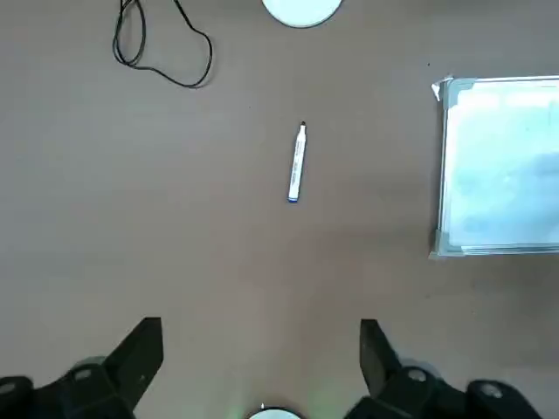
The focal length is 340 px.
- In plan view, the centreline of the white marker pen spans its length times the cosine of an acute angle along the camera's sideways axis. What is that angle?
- 83 degrees.
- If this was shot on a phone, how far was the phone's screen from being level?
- 10 degrees.
